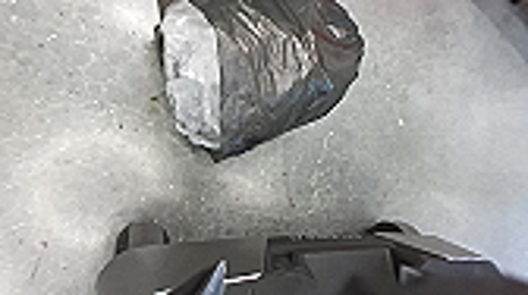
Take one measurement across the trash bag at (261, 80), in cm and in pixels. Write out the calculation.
True size ≈ 33.3 cm
Endpoints: (165, 80), (353, 80)
Size in the image = 353 − 165 = 188 px
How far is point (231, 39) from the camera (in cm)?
37.0
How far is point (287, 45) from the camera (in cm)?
42.3
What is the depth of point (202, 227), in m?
0.58
